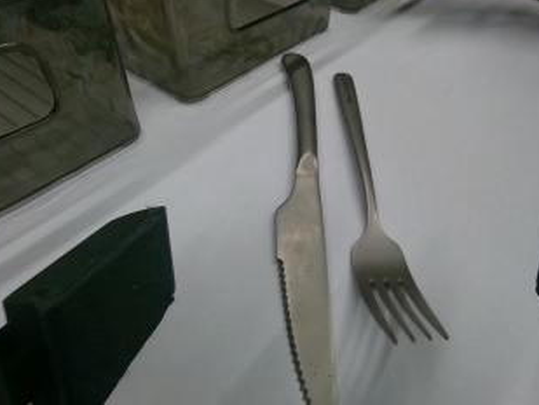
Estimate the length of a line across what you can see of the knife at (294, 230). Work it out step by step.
Physical span ≈ 2.0 cm
Edges: (276, 232), (321, 228)
Apparent span = √((321 - 276)² + (232 - 228)²) = 45 px
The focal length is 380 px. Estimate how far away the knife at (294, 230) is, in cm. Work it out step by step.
Distance = focal length · physical span / apparent span = 380 · 2.0 / 45 = 16.9 cm
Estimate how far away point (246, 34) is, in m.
0.228
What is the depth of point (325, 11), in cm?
28.9
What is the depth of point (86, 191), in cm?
17.0
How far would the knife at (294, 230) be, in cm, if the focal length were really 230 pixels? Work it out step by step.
Distance = focal length · physical span / apparent span = 230 · 2.0 / 45 = 10.2 cm
